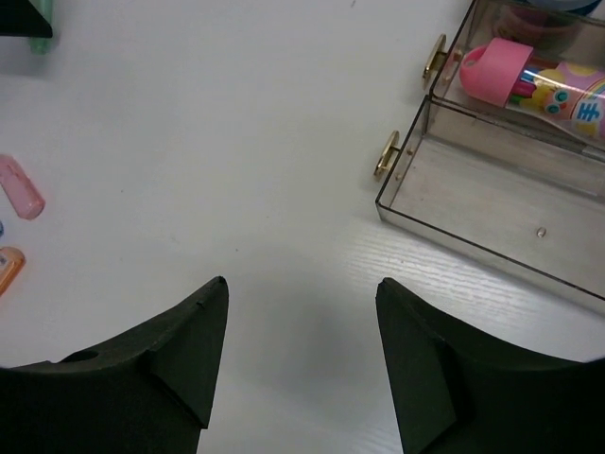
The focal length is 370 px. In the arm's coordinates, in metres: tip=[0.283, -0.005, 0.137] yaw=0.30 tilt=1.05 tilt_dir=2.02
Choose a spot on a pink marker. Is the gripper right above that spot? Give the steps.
Pink marker: pixel (24, 196)
Where the gripper would land: (354, 291)
Offset right in the image ≈ -0.334 m
Offset up in the image ≈ 0.099 m
Image right, in the arm's axes = (cos(yaw), sin(yaw)) = (cos(0.30), sin(0.30)) = (0.955, 0.296)
Image up, in the arm's axes = (-sin(yaw), cos(yaw)) = (-0.296, 0.955)
Move = offset right × image right + offset up × image up = -0.334 × (0.955, 0.296) + 0.099 × (-0.296, 0.955) = (-0.348, -0.004) m
Goal = tip + move = (0.283, -0.005) + (-0.348, -0.004) = (-0.065, -0.009) m
Length of the move = √((-0.348)² + (-0.004)²) = 0.348 m
Lined up (within 0.02 m)? 0.348 ≥ 0.02, so no
